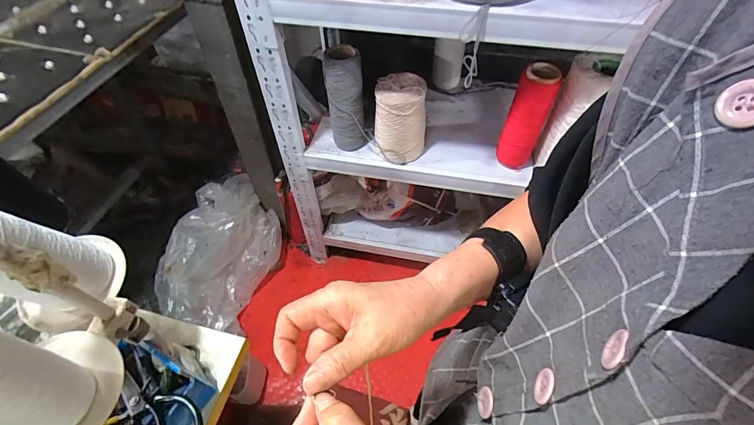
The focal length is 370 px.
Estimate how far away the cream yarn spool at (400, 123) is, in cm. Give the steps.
Edge pixels: (401, 72), (400, 164)
True size ≈ 26.2 cm
Size in the image = sqrt((401 - 400)^2 + (164 - 72)^2) = 92 px
Depth = focal length * true size / size in the image = 370 * 26.2 / 92 = 105.4 cm
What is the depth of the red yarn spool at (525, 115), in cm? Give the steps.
Edge pixels: (548, 62), (507, 168)
True size ≈ 30.0 cm
Size in the image = sqrt((548 - 507)^2 + (168 - 62)^2) = 114 px
Depth = focal length * true size / size in the image = 370 * 30.0 / 114 = 97.4 cm
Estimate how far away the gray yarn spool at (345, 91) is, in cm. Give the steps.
Edge pixels: (339, 44), (349, 151)
True size ≈ 30.4 cm
Size in the image = sqrt((349 - 339)^2 + (151 - 44)^2) = 107 px
Depth = focal length * true size / size in the image = 370 * 30.4 / 107 = 105.1 cm
